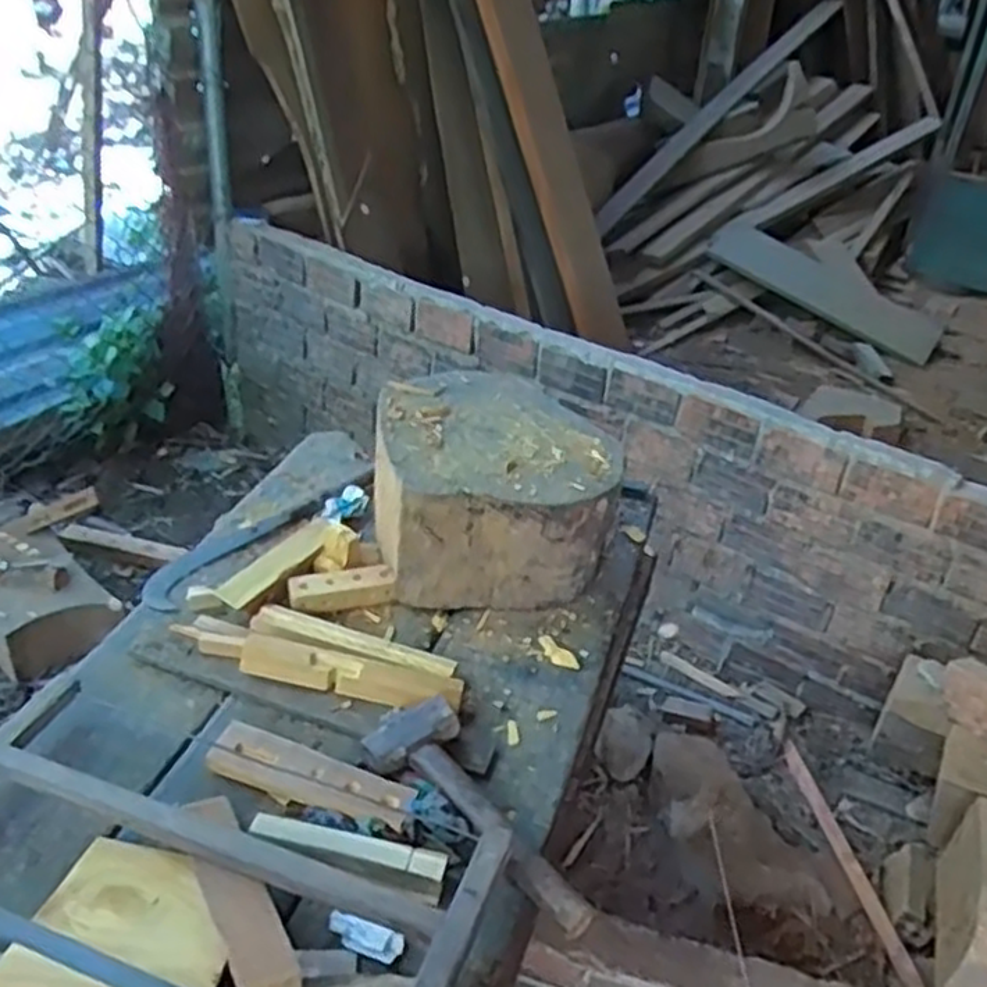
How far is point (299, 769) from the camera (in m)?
1.034
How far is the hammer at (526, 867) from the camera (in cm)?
101.6
